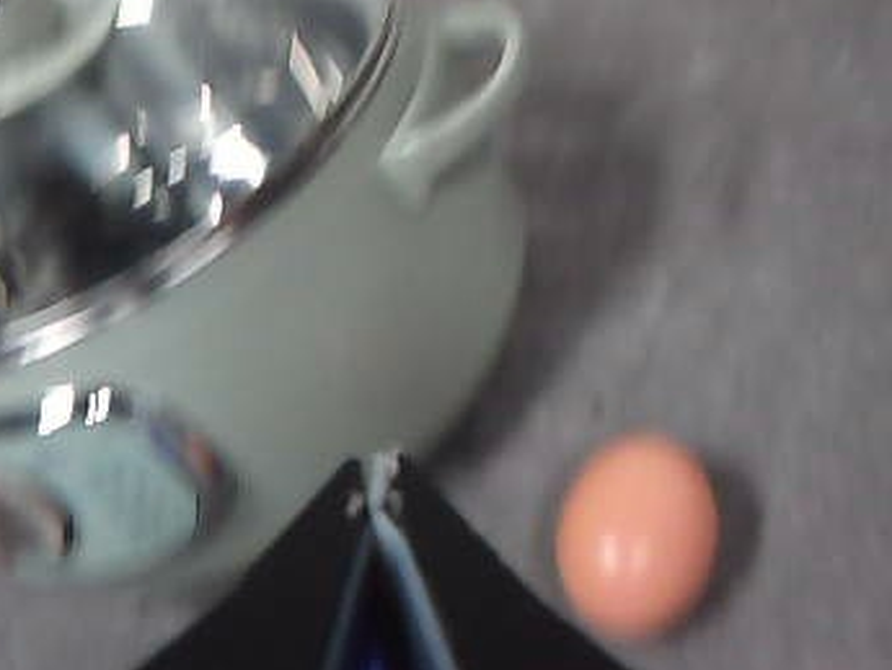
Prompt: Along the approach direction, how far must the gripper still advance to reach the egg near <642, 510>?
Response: 16.1 cm or so.

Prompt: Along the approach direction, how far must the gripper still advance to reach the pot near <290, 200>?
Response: 18.8 cm or so.

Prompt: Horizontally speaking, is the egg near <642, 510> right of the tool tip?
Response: yep

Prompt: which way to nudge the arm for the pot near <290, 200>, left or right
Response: Left, as far as I can tell.

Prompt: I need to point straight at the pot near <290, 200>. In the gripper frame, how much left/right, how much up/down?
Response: The gripper should go 2.3 cm to the left and 2.7 cm down.

